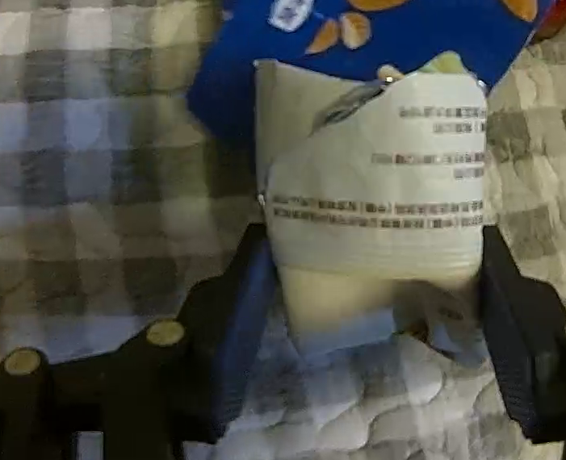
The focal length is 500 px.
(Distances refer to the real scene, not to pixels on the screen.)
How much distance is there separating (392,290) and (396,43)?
0.203 ft

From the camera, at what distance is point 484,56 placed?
11.3cm

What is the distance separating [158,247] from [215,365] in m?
0.074

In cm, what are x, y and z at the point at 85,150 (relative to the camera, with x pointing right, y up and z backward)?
(-6.2, 2.2, -14.6)

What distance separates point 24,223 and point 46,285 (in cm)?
2.0

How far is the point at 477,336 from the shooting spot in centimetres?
10.7

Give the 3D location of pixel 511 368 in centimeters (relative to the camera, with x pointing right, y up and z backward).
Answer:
(3.9, -2.7, -8.0)

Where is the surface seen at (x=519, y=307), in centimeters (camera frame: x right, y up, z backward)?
(4.2, -1.6, -8.3)

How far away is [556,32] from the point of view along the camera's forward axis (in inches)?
5.15

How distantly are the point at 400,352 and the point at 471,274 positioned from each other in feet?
0.180

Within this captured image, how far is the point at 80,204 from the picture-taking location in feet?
0.474

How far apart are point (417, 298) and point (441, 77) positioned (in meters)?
0.047

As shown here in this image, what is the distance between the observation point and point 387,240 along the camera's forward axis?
3.85 inches

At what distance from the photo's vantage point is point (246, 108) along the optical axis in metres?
0.134

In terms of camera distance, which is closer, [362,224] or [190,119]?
[362,224]

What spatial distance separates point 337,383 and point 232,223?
0.187 feet

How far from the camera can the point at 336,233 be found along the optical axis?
10.1 centimetres

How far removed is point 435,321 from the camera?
0.350 ft

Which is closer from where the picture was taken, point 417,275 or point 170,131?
point 417,275

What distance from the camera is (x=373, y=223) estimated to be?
0.097 metres

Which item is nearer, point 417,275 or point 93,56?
point 417,275
